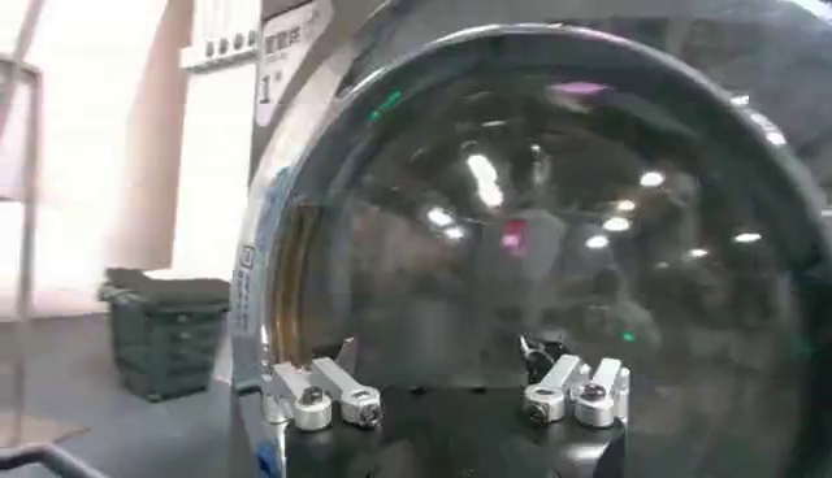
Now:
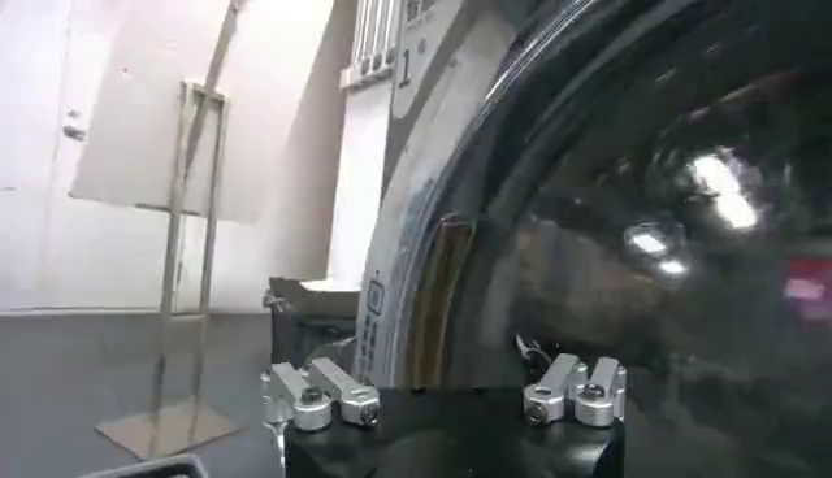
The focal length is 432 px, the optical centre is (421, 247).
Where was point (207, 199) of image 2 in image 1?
[22, 181]
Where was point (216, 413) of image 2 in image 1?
[42, 423]
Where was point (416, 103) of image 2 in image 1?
[274, 116]
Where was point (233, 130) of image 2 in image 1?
[54, 106]
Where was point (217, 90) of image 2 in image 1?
[29, 60]
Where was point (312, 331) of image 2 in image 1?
[161, 320]
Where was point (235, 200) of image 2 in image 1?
[61, 184]
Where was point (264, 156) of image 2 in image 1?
[96, 137]
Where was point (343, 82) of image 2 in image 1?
[184, 62]
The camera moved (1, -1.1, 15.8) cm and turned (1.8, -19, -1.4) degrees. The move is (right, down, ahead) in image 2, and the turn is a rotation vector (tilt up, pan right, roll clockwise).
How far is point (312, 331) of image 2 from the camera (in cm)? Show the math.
Same point in image 1: (161, 320)
Lens distortion: small
With the camera's turn undone = (161, 320) rotated by (-1.8, 19, 1.4) degrees = (326, 320)
Parallax in x = 326 - 312 = 14 px
Pixels from centre = 326 - 421 = -95 px
Depth = (focal length * move right - pixels from centre * move ahead) / parallax = (432 * 1 - (-95) * 15.8) / 14 = (432 - (-1501)) / 14 = 1933 / 14 = 138.1 cm
